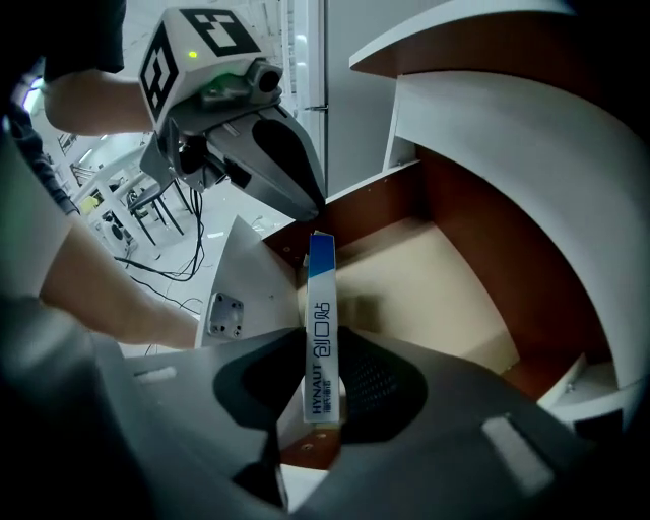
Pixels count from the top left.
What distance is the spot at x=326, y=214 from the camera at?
229 millimeters
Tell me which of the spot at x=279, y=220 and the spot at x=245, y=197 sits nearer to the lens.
The spot at x=279, y=220
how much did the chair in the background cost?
Can't tell its cost from a photo.
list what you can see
two grippers, slim box, open drawer, person's arms, chair, cables, marker tags
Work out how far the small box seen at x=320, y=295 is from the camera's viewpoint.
113 millimeters
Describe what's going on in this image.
A gripper holds a slim white and blue box over an open drawer with a brown interior, while a second gripper with black and white markers hovers nearby and a person's arms show on the left.
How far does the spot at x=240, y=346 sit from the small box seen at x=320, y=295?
66 millimeters
